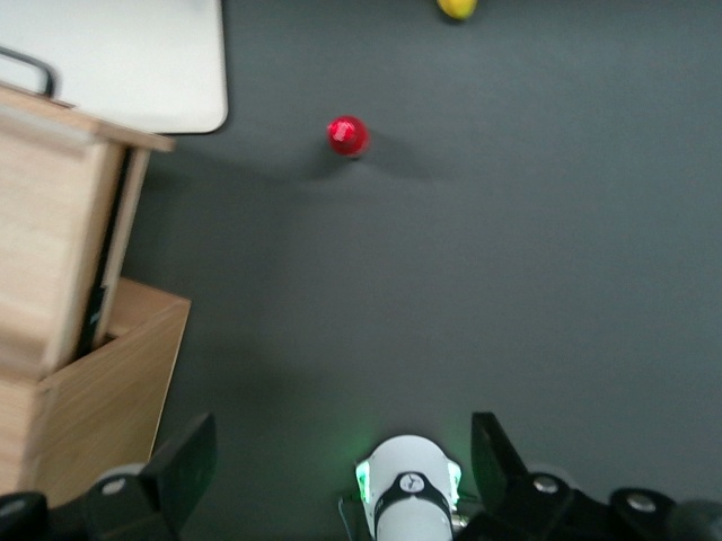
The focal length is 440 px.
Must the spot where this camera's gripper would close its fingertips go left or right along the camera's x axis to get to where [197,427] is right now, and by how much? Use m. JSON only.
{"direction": "left", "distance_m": 0.042}

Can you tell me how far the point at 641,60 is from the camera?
64.9 cm

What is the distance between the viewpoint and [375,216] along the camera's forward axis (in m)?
0.699

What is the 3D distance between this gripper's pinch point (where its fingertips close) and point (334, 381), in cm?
61.7

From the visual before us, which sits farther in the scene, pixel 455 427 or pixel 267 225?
pixel 455 427

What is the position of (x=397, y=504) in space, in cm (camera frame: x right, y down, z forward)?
(4.8, 35.3, 65.3)

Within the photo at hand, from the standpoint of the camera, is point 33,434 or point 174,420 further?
point 174,420

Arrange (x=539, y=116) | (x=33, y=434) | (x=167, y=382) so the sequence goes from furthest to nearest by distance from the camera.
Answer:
(x=167, y=382)
(x=539, y=116)
(x=33, y=434)

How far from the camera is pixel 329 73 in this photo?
2.144 feet

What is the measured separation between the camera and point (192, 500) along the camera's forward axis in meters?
0.123

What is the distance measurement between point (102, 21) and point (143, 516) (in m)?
0.788

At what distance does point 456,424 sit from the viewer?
0.767 metres

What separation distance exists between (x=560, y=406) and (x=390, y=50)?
65.5 centimetres

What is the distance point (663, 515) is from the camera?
85mm

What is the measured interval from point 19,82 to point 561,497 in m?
0.879

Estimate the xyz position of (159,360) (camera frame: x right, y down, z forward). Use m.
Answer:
(-0.318, 0.137, 0.667)

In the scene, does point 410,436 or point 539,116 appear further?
point 410,436

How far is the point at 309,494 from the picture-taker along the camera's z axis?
0.798 meters

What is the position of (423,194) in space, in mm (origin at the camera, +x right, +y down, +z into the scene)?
(91, -122, 692)

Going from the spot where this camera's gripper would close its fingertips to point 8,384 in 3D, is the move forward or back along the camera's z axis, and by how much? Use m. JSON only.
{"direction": "forward", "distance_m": 0.234}

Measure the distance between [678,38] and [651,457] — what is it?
69.8 centimetres

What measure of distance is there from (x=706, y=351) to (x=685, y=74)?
45.4 centimetres

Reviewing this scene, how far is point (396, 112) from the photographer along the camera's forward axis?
2.183 feet

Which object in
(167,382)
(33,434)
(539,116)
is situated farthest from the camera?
(167,382)

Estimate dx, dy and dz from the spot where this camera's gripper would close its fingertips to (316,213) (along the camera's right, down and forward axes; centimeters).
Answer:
(-7.0, -14.6, 54.4)

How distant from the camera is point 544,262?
713 mm

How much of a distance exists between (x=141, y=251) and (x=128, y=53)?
0.306 m
